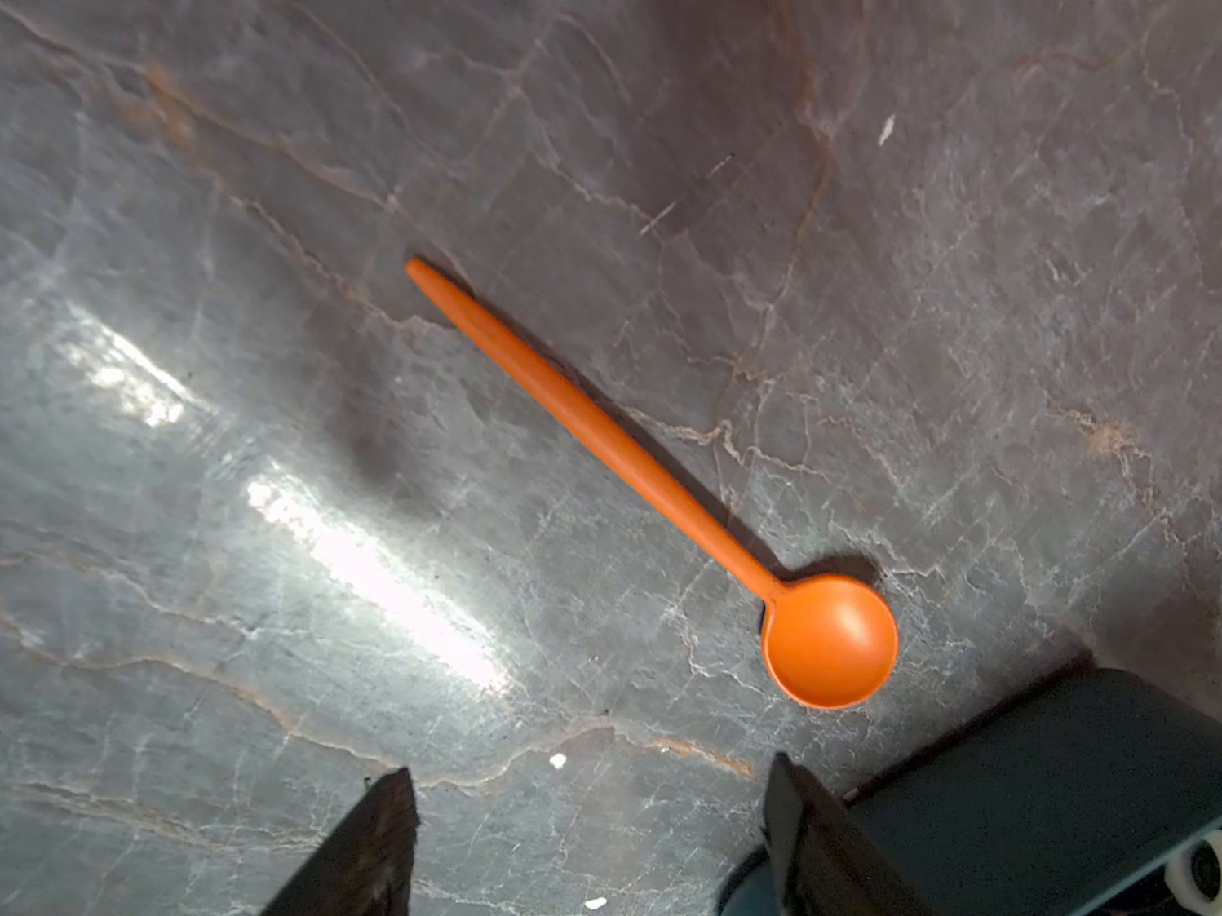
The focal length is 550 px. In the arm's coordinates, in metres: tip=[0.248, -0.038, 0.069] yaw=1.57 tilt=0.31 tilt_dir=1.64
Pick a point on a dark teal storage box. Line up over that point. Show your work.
Dark teal storage box: at (1090, 804)
Spot straight below the gripper: (526, 593)
Error right in the picture: about 0.188 m
Error up in the picture: about -0.095 m
Picture right, in the arm's axes = (cos(yaw), sin(yaw)) = (cos(1.57), sin(1.57)) = (0.001, 1.000)
Picture up, in the arm's axes = (-sin(yaw), cos(yaw)) = (-1.000, 0.001)
Move = error right * picture right + error up * picture up = 0.188 * (0.001, 1.000) + (-0.095) * (-1.000, 0.001) = (0.095, 0.188) m
Goal = tip + move = (0.248, -0.038) + (0.095, 0.188) = (0.343, 0.150) m
Distance to move = sqrt(0.095^2 + 0.188^2) = 0.211 m
Lined up already (within 0.02 m)? 0.211 >= 0.02, so no
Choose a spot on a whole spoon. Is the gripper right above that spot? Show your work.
Whole spoon: at (622, 441)
Spot straight below the gripper: (526, 593)
Error right in the picture: about 0.024 m
Error up in the picture: about 0.039 m
Picture right, in the arm's axes = (cos(yaw), sin(yaw)) = (cos(1.57), sin(1.57)) = (0.001, 1.000)
Picture up, in the arm's axes = (-sin(yaw), cos(yaw)) = (-1.000, 0.001)
Move = error right * picture right + error up * picture up = 0.024 * (0.001, 1.000) + 0.039 * (-1.000, 0.001) = (-0.039, 0.024) m
Goal = tip + move = (0.248, -0.038) + (-0.039, 0.024) = (0.209, -0.014) m
Distance to move = sqrt((-0.039)^2 + 0.024^2) = 0.046 m
Lined up (within 0.02 m)? 0.046 >= 0.02, so no
